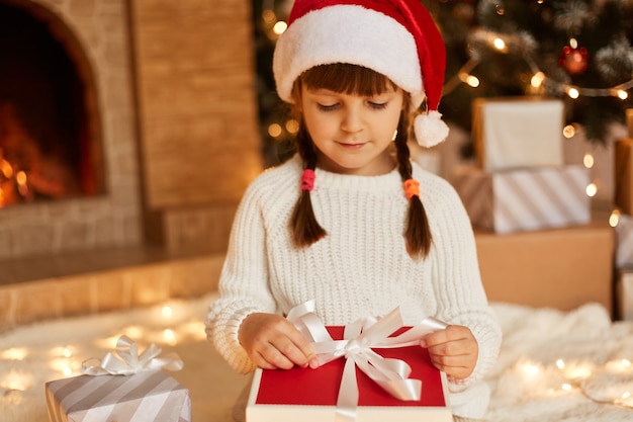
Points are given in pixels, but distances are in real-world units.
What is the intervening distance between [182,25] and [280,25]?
0.36 m

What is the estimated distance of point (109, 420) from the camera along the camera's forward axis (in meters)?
1.11

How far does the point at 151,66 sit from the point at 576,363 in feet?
5.52

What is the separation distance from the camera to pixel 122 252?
8.27 ft

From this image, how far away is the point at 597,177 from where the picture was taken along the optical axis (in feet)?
10.1

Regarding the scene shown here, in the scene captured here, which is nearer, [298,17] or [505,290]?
[298,17]

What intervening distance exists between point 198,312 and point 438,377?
4.12 feet

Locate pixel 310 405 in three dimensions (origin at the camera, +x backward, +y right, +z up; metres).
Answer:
(-0.90, -0.01, -0.23)

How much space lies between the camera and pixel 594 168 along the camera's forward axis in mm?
3068

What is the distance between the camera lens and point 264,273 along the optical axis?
1.31m

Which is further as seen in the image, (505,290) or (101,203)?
(101,203)

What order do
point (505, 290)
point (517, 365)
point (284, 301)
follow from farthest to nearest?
point (505, 290) → point (517, 365) → point (284, 301)

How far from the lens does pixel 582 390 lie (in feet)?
4.98

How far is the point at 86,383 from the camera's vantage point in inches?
47.0

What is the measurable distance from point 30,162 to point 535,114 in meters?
1.67

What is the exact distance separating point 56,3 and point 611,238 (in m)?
1.85

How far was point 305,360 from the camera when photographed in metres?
1.00

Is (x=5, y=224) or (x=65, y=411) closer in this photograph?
(x=65, y=411)

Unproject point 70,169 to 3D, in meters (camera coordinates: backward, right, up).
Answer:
(-2.70, -0.87, 0.15)

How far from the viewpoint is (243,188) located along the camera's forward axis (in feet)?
9.07

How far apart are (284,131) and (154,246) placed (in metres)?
0.72

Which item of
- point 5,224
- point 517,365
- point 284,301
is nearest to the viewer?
point 284,301

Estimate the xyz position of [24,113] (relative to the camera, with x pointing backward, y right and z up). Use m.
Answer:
(-2.66, -1.01, 0.34)
